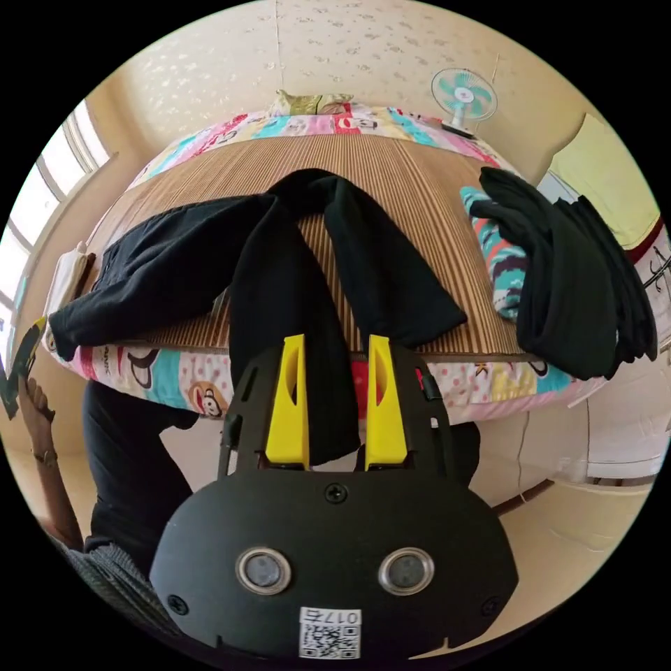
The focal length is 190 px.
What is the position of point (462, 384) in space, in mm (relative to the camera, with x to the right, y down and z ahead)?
(169, 57, 223)

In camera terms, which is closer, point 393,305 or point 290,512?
point 290,512

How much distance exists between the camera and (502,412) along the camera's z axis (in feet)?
0.735

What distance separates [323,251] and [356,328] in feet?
0.446

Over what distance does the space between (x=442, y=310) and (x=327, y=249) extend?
0.190 m

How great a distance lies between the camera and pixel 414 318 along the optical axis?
23.1 cm

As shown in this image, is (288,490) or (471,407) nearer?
(288,490)

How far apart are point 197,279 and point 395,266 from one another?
0.267 metres

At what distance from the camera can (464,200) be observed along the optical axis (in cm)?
33.6

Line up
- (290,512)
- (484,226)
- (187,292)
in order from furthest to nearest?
(484,226)
(187,292)
(290,512)

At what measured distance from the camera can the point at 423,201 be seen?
343mm

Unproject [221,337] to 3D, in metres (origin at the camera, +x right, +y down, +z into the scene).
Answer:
(-0.151, -0.005, 0.235)

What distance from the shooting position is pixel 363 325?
0.753 ft

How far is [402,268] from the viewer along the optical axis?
257mm

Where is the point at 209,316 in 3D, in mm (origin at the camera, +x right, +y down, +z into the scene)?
(-182, -36, 248)

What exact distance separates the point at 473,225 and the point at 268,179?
1.619ft

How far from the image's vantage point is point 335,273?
0.269 m

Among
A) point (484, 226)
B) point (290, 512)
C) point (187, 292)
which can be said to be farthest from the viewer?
point (484, 226)

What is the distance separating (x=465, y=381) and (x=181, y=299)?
15.25 inches

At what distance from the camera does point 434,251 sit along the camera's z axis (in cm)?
29.5

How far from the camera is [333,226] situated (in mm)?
250

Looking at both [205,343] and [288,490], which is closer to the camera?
[288,490]

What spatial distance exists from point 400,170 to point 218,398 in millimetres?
642
